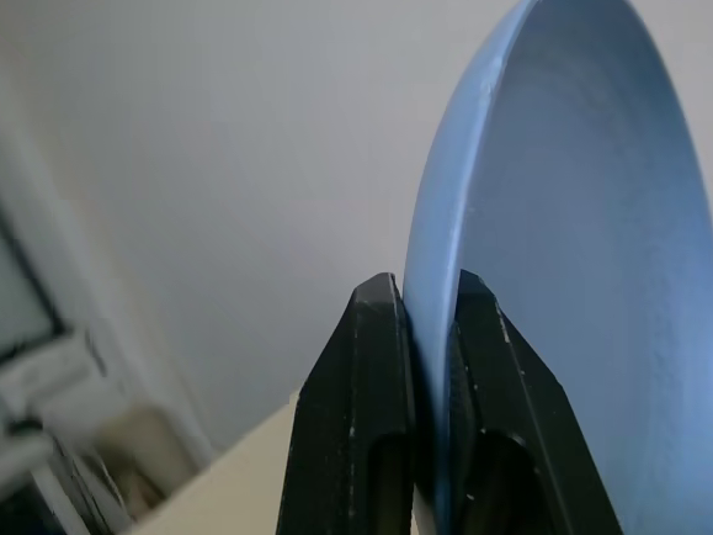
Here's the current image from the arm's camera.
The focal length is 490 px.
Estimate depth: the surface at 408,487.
60 mm
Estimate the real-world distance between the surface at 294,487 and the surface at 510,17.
83 mm
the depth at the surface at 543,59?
126 mm
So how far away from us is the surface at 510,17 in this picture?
86 mm
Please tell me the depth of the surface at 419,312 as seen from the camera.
72 mm
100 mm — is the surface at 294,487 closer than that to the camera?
Yes
